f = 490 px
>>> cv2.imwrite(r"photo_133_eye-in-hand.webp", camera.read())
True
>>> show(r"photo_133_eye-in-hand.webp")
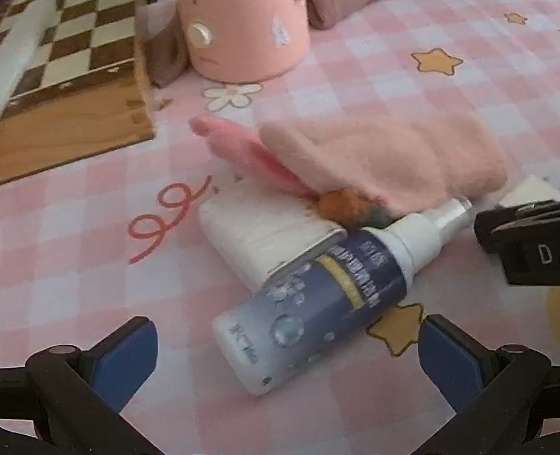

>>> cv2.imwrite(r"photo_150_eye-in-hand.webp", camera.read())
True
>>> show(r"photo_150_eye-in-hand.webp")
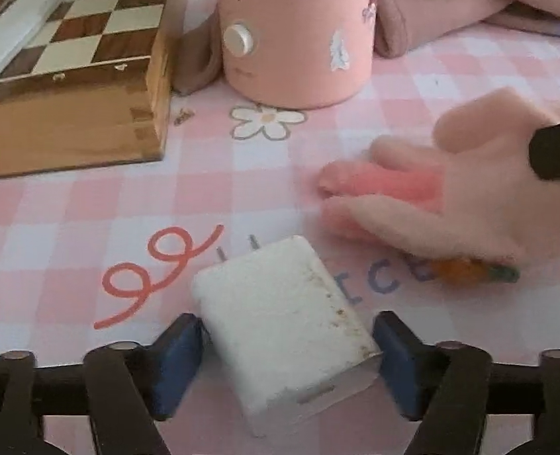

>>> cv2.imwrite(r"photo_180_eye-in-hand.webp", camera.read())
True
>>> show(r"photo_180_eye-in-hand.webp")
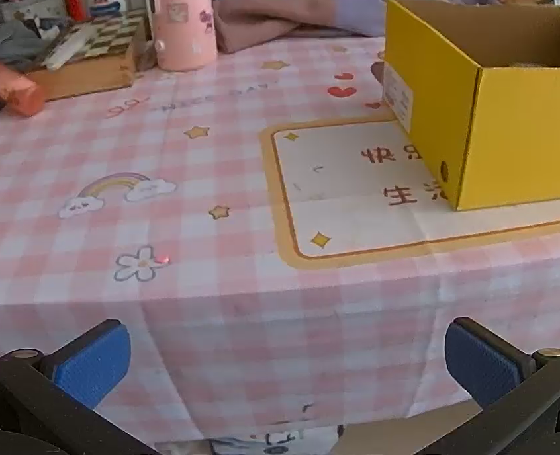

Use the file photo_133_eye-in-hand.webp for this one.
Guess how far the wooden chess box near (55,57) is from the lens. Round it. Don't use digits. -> Twenty-eight centimetres.
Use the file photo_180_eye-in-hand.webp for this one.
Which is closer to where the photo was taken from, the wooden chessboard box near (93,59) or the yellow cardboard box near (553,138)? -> The yellow cardboard box.
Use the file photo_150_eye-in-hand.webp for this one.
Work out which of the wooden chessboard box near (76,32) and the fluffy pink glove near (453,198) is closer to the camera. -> The fluffy pink glove.
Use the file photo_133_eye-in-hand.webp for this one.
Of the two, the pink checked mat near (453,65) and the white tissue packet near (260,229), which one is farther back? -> The pink checked mat.
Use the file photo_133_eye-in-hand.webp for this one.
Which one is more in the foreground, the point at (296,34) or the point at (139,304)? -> The point at (139,304).
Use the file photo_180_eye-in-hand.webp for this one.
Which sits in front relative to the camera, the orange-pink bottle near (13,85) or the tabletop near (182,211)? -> The tabletop.
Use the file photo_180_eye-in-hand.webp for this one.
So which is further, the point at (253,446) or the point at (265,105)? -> The point at (253,446).
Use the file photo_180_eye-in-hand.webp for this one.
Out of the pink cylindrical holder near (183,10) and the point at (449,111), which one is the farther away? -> The pink cylindrical holder near (183,10).
